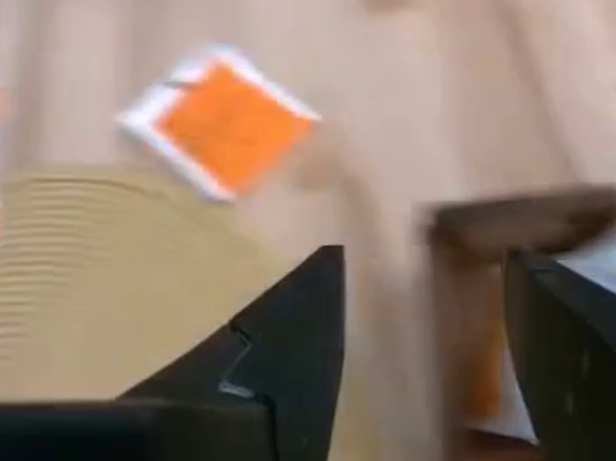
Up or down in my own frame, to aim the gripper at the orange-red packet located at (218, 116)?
You'd move down.

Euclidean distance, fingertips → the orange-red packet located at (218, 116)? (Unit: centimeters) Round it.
24 centimeters away.

